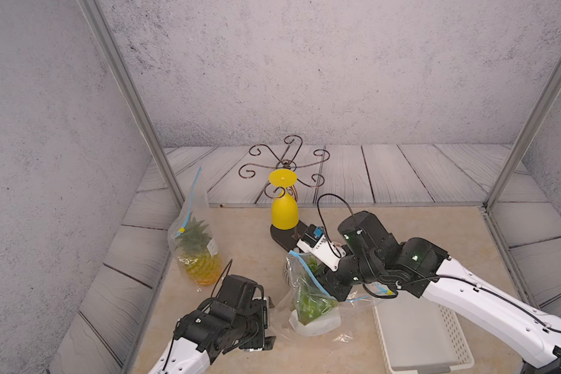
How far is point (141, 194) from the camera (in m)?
0.99
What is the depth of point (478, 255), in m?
1.08
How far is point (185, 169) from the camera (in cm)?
115.0
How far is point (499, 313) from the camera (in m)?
0.44
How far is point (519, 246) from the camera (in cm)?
110.3
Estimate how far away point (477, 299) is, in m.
0.46
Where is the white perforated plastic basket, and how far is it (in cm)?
(416, 337), 87.8 cm
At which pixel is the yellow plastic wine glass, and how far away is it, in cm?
(284, 208), 91.9 cm
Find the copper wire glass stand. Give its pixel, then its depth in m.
(287, 234), 1.118 m
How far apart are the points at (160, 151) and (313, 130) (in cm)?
50.6
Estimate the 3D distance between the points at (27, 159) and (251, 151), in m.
0.48
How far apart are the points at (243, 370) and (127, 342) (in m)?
0.36
